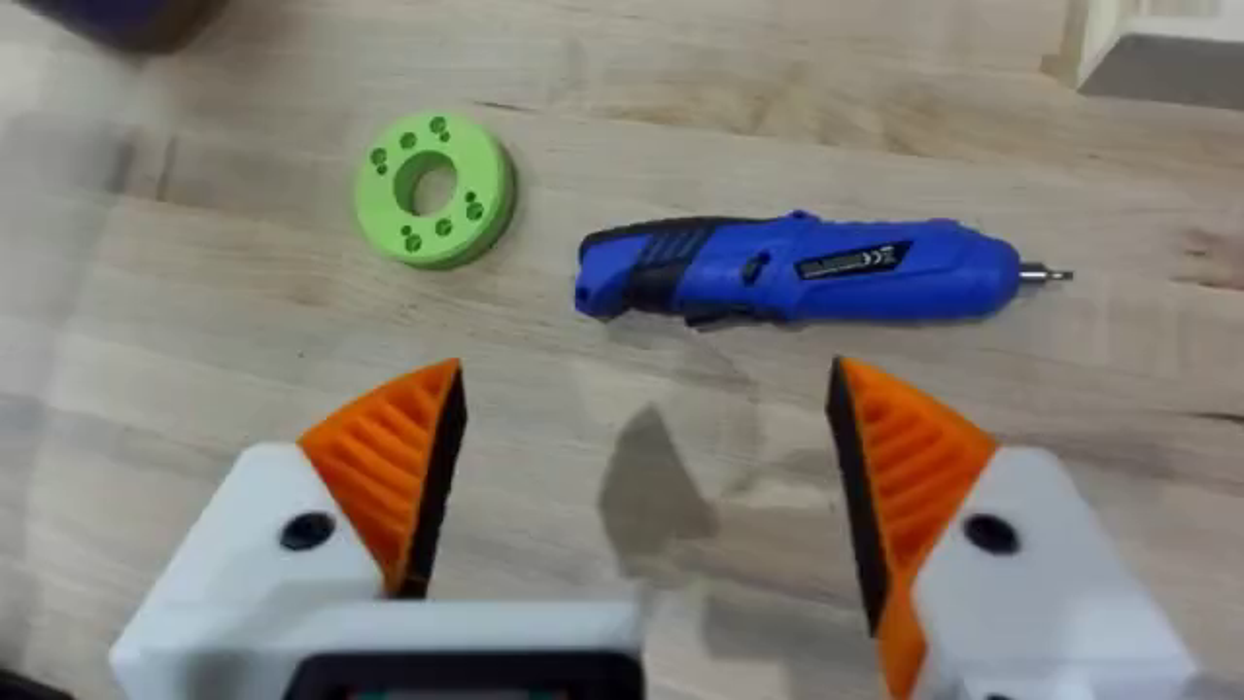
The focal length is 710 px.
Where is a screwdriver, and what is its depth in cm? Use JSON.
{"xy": [797, 267], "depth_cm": 32.0}
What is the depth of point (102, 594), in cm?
41.0
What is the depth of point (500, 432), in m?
0.379
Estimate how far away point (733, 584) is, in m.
0.344
